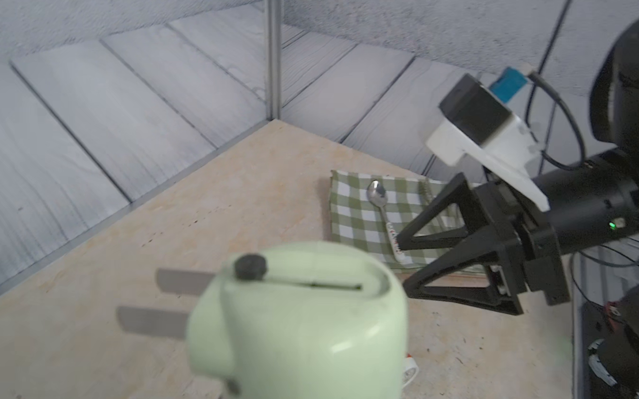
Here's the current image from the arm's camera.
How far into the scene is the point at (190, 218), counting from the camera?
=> about 534 mm
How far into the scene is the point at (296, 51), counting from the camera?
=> about 773 mm
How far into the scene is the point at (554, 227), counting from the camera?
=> about 222 mm
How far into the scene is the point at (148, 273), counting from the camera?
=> about 447 mm
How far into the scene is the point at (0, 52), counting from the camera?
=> about 374 mm
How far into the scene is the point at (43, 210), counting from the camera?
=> about 439 mm
